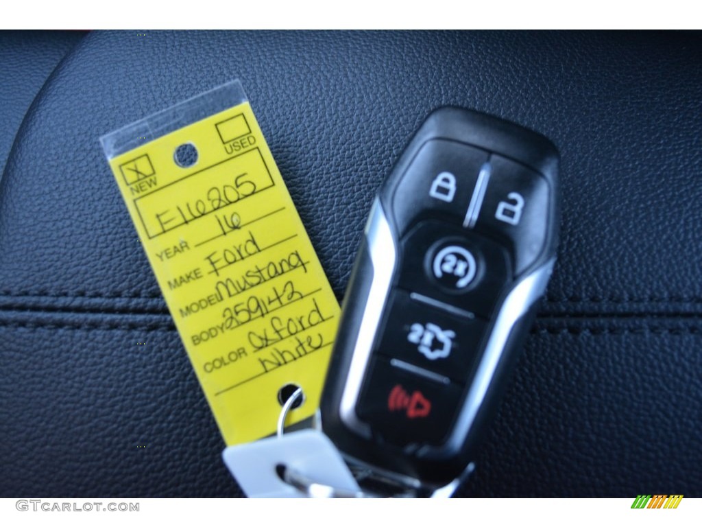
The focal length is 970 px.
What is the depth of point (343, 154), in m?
0.23
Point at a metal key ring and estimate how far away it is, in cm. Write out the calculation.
Pixel: (286, 410)
Endpoints: (276, 434), (298, 388)
Size in the image = √((298 - 276)² + (434 - 388)²) = 51 px
Actual size ≈ 1.1 cm
Depth = focal length · actual size / size in the image = 970 · 1.1 / 51 = 20.9 cm
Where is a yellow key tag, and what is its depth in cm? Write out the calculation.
Pixel: (230, 258)
Endpoints: (176, 106), (288, 420)
Size in the image = √((288 - 176)² + (420 - 106)²) = 333 px
Actual size ≈ 7.3 cm
Depth = focal length · actual size / size in the image = 970 · 7.3 / 333 = 21.3 cm
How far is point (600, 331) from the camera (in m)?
0.21
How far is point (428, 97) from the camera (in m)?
0.23
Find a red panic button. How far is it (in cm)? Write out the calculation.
Pixel: (406, 405)
Endpoints: (361, 389), (452, 418)
Size in the image = √((452 - 361)² + (418 - 389)²) = 96 px
Actual size ≈ 1.9 cm
Depth = focal length · actual size / size in the image = 970 · 1.9 / 96 = 19.2 cm
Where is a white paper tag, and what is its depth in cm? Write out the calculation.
Pixel: (289, 455)
Endpoints: (225, 464), (345, 464)
Size in the image = 345 - 225 = 120 px
Actual size ≈ 2.4 cm
Depth = focal length · actual size / size in the image = 970 · 2.4 / 120 = 19.4 cm
